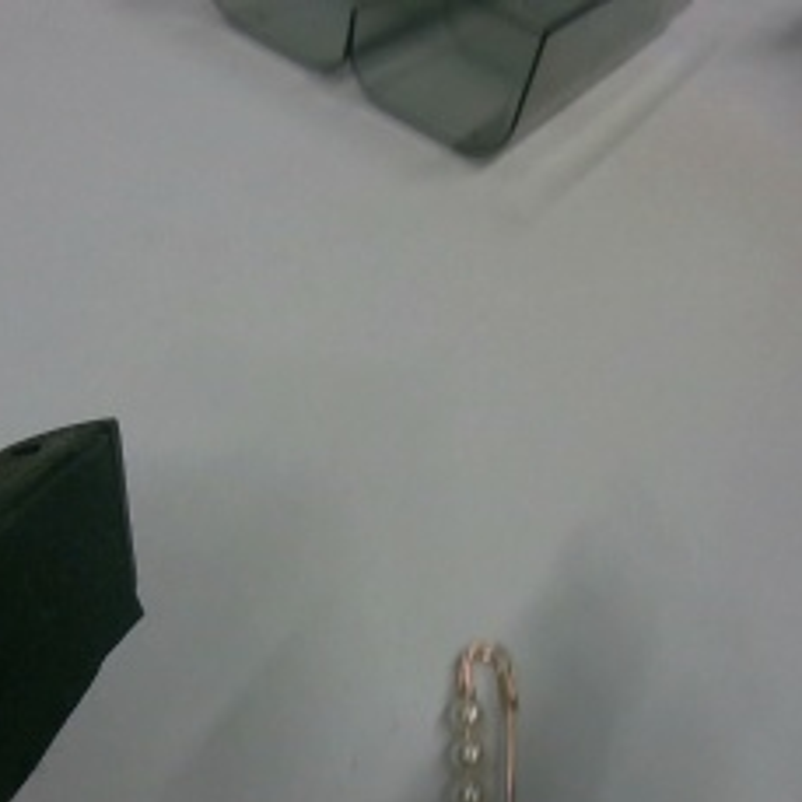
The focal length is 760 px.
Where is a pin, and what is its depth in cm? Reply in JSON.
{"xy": [485, 737], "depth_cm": 13.0}
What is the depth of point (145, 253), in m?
0.18
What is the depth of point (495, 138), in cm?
23.2
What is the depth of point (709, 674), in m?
0.15
